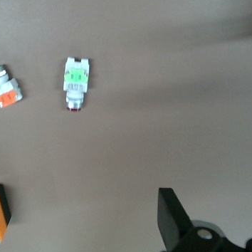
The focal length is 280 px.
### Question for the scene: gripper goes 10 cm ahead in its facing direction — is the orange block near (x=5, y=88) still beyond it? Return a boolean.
true

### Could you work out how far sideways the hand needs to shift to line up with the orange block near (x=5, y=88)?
left by 12.8 cm

